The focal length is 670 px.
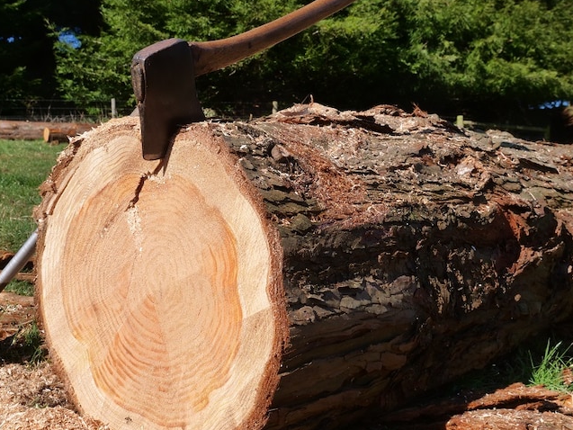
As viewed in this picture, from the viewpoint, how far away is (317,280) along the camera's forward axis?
193 cm

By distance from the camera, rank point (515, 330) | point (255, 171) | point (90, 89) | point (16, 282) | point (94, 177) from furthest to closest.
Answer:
point (90, 89)
point (16, 282)
point (515, 330)
point (94, 177)
point (255, 171)

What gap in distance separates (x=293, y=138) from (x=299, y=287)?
2.26ft

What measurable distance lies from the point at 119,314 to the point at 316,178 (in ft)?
2.59

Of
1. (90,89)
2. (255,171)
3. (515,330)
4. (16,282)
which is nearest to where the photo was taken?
(255,171)

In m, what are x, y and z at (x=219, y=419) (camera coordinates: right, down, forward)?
(-0.20, 0.59, 1.93)

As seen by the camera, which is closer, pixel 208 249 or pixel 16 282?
pixel 208 249

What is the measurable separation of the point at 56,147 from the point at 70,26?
1040cm

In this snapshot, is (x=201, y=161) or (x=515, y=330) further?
(x=515, y=330)

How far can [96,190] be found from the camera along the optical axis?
228 cm

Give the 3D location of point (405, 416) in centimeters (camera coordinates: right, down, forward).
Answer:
(43, 73, 244)

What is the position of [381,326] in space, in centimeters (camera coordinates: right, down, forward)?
(29, 34, 209)

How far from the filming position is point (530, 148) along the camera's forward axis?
3.52m

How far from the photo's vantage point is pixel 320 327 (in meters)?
1.89

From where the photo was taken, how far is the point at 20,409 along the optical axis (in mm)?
2416

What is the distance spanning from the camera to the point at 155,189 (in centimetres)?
213

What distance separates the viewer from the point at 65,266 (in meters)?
2.37

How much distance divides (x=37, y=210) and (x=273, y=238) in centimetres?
111

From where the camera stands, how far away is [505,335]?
9.19 feet

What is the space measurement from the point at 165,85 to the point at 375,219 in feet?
2.57

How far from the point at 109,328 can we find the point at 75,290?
22cm

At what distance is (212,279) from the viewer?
6.44 feet

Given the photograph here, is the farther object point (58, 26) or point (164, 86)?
point (58, 26)
